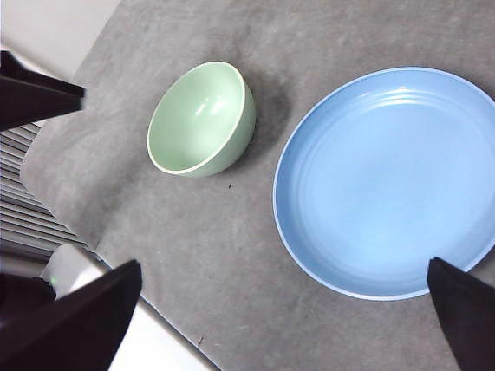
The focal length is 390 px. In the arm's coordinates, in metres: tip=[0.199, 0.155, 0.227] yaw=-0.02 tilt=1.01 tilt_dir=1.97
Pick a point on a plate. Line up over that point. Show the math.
Plate: at (398, 181)
Where the gripper would land: (442, 342)
Offset right in the picture ≈ -0.009 m
Offset up in the picture ≈ 0.125 m
Picture right, in the arm's axes = (cos(yaw), sin(yaw)) = (cos(-0.02), sin(-0.02)) = (1.000, -0.020)
Picture up, in the arm's axes = (-sin(yaw), cos(yaw)) = (0.020, 1.000)
Move = offset right × picture right + offset up × picture up = -0.009 × (1.000, -0.020) + 0.125 × (0.020, 1.000) = (-0.006, 0.125) m
Goal = tip + move = (0.199, 0.155) + (-0.006, 0.125) = (0.193, 0.280) m
Distance to move = √((-0.006)² + 0.125²) = 0.125 m
Lined up before the move (within 0.02 m)? 0.125 ≥ 0.02, so no
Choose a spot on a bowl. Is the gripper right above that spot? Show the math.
Bowl: at (201, 118)
Where the gripper would land: (442, 342)
Offset right in the picture ≈ -0.231 m
Offset up in the picture ≈ 0.267 m
Picture right, in the arm's axes = (cos(yaw), sin(yaw)) = (cos(-0.02), sin(-0.02)) = (1.000, -0.020)
Picture up, in the arm's axes = (-sin(yaw), cos(yaw)) = (0.020, 1.000)
Move = offset right × picture right + offset up × picture up = -0.231 × (1.000, -0.020) + 0.267 × (0.020, 1.000) = (-0.226, 0.272) m
Goal = tip + move = (0.199, 0.155) + (-0.226, 0.272) = (-0.027, 0.427) m
Distance to move = √((-0.226)² + 0.272²) = 0.354 m
Lined up (within 0.02 m)? 0.354 ≥ 0.02, so no
